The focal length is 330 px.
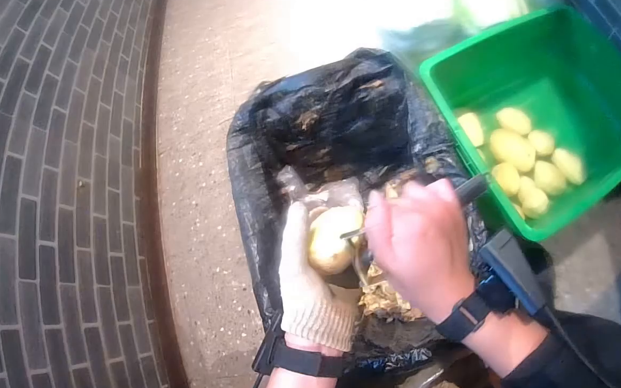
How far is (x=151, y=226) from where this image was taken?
97.9 centimetres

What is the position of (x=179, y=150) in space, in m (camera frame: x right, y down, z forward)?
(-0.462, -0.162, 1.097)

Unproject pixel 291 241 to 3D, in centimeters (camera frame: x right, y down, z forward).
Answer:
(-1.6, 4.1, 28.2)

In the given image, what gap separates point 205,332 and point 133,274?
10.79 inches

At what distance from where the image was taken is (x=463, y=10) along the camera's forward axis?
639mm

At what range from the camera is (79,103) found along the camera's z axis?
80.5cm

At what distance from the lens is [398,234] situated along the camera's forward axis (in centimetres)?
23.9

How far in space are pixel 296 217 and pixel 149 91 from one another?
3.873 feet

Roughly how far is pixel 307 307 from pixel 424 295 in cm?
9.9

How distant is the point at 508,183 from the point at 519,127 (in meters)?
0.155

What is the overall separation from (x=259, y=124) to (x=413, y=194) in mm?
428

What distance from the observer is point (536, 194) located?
617mm

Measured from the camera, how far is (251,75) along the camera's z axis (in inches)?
42.65

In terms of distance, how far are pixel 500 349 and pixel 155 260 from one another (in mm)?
1015

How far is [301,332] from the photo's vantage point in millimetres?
268

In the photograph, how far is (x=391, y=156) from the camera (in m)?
0.765

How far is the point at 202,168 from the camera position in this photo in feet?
3.423

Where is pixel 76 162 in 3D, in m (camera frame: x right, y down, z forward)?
(-0.647, -0.112, 0.743)
